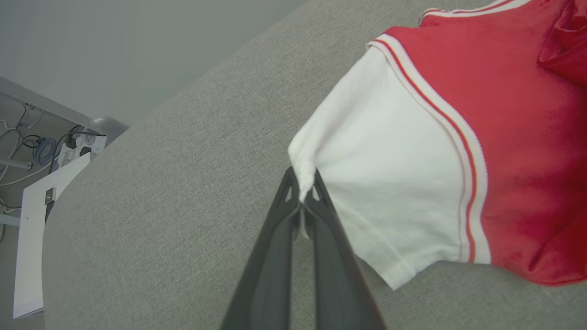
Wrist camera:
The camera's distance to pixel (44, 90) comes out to 37.4 cm.
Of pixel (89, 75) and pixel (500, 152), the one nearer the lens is pixel (500, 152).
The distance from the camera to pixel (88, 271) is 21.6 cm.
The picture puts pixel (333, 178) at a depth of 11.6 cm.
